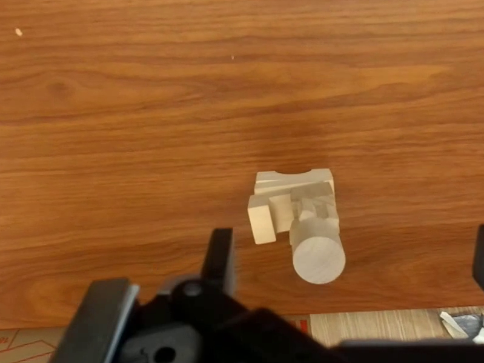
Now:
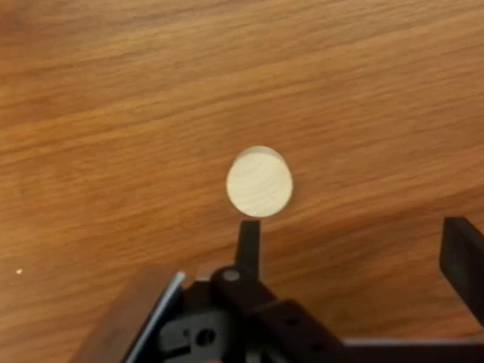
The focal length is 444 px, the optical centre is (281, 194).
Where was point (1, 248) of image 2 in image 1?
out of view
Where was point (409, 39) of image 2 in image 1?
[127, 153]
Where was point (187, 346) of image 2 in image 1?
on the gripper
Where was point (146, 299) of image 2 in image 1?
on the gripper
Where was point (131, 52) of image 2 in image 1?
out of view
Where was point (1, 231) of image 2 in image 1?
out of view
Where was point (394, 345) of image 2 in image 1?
on the gripper
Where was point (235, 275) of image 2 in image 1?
on the gripper
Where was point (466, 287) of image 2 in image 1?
on the gripper
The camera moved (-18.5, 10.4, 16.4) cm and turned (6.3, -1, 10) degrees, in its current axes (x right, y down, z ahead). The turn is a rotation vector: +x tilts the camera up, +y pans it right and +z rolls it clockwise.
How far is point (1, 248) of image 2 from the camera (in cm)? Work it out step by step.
Same point in image 1: out of view, so can't triangulate
Depth by eye ≈ 22.8 cm
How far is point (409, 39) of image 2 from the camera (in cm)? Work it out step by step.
Same point in image 1: (127, 153)
Lens distortion: small
With the camera's turn undone = (127, 153) rotated by (-6.3, 1, -10) degrees = (135, 228)
Disparity in x = 135 - 409 = -274 px
Pixels from centre = 135 - 281 = -146 px
Depth = (focal length · move right - pixels from centre · move ahead) / disparity = (444 · (-18.5) - (-146) · 16.4) / (-274) = (-8214 - (-2394.4)) / (-274) = -5819.6 / (-274) = 21.2 cm
